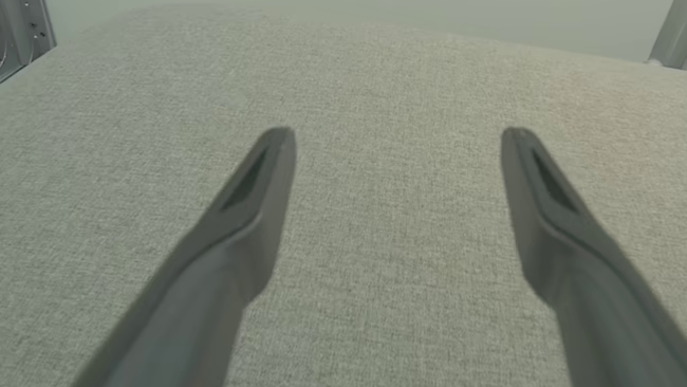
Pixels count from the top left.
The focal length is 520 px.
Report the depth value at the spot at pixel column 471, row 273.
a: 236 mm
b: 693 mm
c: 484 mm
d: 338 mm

a: 236 mm

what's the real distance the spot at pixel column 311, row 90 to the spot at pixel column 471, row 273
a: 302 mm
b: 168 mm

b: 168 mm

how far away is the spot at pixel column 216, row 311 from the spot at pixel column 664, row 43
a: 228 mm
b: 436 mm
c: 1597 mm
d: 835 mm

d: 835 mm

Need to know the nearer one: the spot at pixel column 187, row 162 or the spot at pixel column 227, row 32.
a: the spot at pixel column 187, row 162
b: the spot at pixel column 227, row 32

a: the spot at pixel column 187, row 162

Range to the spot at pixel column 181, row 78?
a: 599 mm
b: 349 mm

b: 349 mm

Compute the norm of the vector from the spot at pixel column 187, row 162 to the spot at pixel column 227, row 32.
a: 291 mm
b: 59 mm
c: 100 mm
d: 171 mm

d: 171 mm

